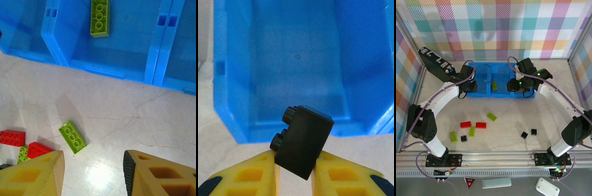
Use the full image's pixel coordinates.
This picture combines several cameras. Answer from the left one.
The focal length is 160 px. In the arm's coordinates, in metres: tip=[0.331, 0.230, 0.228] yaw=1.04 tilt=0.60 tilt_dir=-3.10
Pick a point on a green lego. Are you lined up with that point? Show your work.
Green lego: at (99, 16)
Going straight down, the gripper lands at: (134, 121)
Offset right in the picture: about -0.055 m
Offset up in the picture: about 0.194 m
Picture right, in the arm's axes = (cos(yaw), sin(yaw)) = (cos(1.04), sin(1.04)) = (0.506, 0.862)
Picture up, in the arm's axes = (-sin(yaw), cos(yaw)) = (-0.862, 0.506)
Move = offset right * picture right + offset up * picture up = -0.055 * (0.506, 0.862) + 0.194 * (-0.862, 0.506) = (-0.195, 0.051) m
Target = tip + move = (0.331, 0.230) + (-0.195, 0.051) = (0.136, 0.281) m
Distance to move = sqrt((-0.195)^2 + 0.051^2) = 0.202 m
Lined up (within 0.02 m)? 0.202 >= 0.02, so no
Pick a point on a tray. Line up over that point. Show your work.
Tray: at (155, 61)
Going straight down, the gripper lands at: (134, 121)
Offset right in the picture: about 0.036 m
Offset up in the picture: about 0.081 m
Picture right, in the arm's axes = (cos(yaw), sin(yaw)) = (cos(1.04), sin(1.04)) = (0.506, 0.862)
Picture up, in the arm's axes = (-sin(yaw), cos(yaw)) = (-0.862, 0.506)
Move = offset right * picture right + offset up * picture up = 0.036 * (0.506, 0.862) + 0.081 * (-0.862, 0.506) = (-0.052, 0.072) m
Target = tip + move = (0.331, 0.230) + (-0.052, 0.072) = (0.279, 0.302) m
Distance to move = sqrt((-0.052)^2 + 0.072^2) = 0.089 m
Lined up before the move (within 0.02 m)? 0.089 >= 0.02, so no
